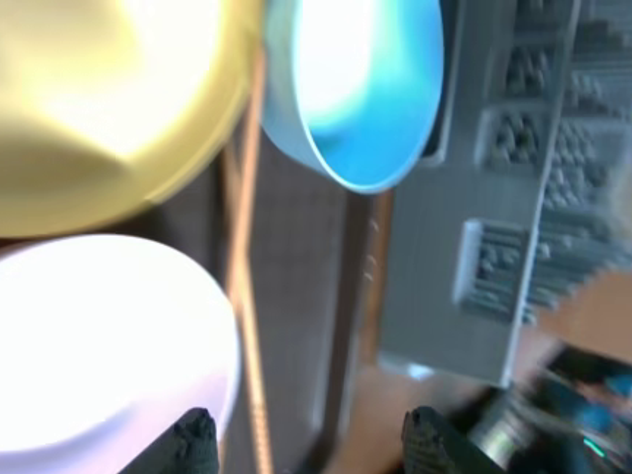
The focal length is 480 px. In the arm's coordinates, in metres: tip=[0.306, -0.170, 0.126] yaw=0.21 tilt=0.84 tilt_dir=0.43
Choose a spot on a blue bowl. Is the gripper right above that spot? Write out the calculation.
Blue bowl: pixel (353, 49)
Where the gripper would land: (58, 288)
Gap right in the picture ≈ 0.173 m
Gap up in the picture ≈ 0.099 m
Picture right, in the arm's axes = (cos(yaw), sin(yaw)) = (cos(0.21), sin(0.21)) = (0.978, 0.208)
Picture up, in the arm's axes = (-sin(yaw), cos(yaw)) = (-0.208, 0.978)
Move = gap right * picture right + gap up * picture up = 0.173 * (0.978, 0.208) + 0.099 * (-0.208, 0.978) = (0.149, 0.133) m
Target = tip + move = (0.306, -0.170) + (0.149, 0.133) = (0.455, -0.037) m
Distance to move = sqrt(0.149^2 + 0.133^2) = 0.200 m
Lined up (within 0.02 m)? 0.200 >= 0.02, so no
